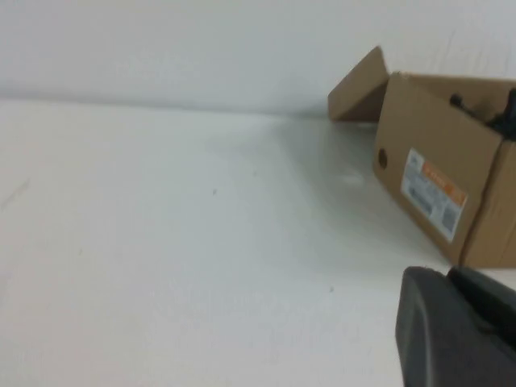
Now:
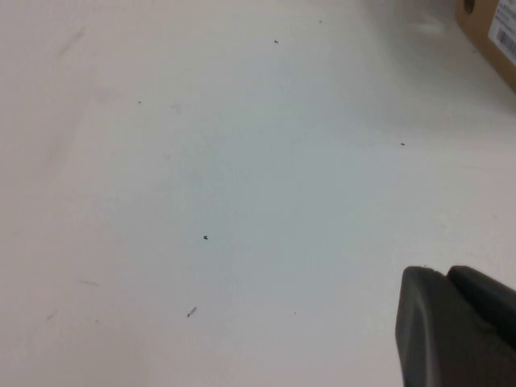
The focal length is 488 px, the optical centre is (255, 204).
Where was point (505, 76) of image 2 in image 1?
[418, 225]
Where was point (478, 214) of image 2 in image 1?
hidden
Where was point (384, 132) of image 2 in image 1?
[314, 280]
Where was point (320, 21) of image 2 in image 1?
[255, 173]
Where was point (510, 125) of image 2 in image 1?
hidden
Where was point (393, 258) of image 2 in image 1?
out of view
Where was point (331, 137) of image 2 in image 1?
[266, 286]
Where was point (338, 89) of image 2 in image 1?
[272, 237]
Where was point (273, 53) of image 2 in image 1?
[213, 203]
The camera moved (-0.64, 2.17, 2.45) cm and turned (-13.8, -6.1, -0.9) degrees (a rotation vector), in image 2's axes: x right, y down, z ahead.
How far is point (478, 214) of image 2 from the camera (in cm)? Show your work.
Match in image 1: hidden, so can't triangulate
Depth by eye ≈ 31.1 cm
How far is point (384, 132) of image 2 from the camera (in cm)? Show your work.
Match in image 1: (314, 280)
Lens distortion: small
With the camera's turn undone = (314, 280) rotated by (13.8, 6.1, 0.9) degrees = (367, 163)
Disparity in y = 163 − 132 = 31 px
Pixels from centre = 163 − 204 = -41 px
Depth = (focal length × move down − pixels from centre × move ahead) ÷ disparity = (488 × 2.17 − (-41) × 2.45) ÷ 31 = (1058.96 − (-100.45)) ÷ 31 = 1159.41 ÷ 31 = 37.4 cm
